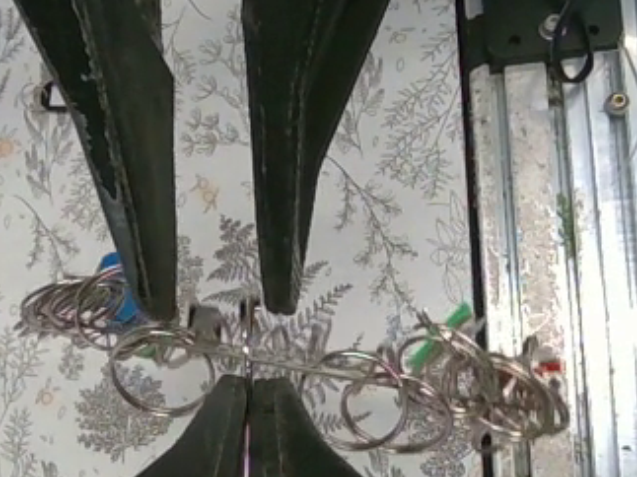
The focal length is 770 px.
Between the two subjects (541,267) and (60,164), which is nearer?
(541,267)

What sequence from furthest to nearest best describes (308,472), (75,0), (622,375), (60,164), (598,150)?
1. (60,164)
2. (598,150)
3. (622,375)
4. (75,0)
5. (308,472)

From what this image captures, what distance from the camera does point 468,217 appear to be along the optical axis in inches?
17.07

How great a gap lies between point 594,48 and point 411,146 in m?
0.109

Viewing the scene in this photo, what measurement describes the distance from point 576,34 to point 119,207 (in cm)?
36.2

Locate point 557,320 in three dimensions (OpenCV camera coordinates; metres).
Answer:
(0.125, 0.044, 0.412)

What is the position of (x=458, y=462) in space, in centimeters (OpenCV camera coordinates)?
(7.4, 11.9, 40.7)

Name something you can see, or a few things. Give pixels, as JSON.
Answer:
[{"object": "keyring", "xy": [308, 369]}]

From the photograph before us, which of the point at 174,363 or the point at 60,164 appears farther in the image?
the point at 60,164

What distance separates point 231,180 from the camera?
0.467 m

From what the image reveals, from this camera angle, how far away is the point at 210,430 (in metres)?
0.106

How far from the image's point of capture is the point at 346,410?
420mm

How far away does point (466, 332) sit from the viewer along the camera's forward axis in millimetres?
417

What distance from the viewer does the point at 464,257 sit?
1.406 feet

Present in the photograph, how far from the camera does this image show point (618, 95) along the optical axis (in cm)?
42.8

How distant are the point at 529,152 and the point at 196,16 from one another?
224mm

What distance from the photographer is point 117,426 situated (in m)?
0.450
